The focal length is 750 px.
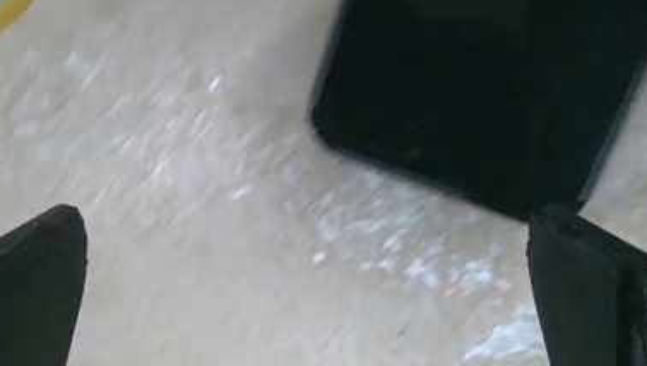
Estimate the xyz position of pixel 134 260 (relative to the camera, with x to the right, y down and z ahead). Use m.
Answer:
(-0.055, 0.023, 0.218)

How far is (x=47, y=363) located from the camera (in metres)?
0.128

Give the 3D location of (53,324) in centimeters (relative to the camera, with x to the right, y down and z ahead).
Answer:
(-4.7, 2.5, 13.1)

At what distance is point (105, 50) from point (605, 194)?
13.6 cm

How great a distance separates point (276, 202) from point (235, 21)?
5.0 centimetres

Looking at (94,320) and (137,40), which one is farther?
(94,320)

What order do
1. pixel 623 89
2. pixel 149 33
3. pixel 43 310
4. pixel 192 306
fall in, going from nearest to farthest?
pixel 43 310 → pixel 623 89 → pixel 149 33 → pixel 192 306

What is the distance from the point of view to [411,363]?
212mm

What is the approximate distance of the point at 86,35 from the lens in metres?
0.198

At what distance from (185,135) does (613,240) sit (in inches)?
4.68

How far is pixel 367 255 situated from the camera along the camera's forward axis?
0.669 ft

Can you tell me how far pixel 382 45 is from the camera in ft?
0.585

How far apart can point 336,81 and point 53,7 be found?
8.1cm

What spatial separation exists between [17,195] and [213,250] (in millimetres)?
61

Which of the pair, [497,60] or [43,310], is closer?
[43,310]

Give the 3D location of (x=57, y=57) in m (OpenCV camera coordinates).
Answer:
(-0.073, -0.035, 0.202)

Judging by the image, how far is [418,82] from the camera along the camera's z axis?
0.589ft

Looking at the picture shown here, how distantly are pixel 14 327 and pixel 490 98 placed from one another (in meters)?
0.116

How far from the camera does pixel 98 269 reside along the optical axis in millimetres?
221

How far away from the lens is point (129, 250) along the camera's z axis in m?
0.217

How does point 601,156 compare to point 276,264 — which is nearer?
point 601,156

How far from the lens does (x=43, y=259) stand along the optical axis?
4.91 inches

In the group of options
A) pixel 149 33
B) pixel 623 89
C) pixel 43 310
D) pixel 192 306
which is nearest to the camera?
pixel 43 310
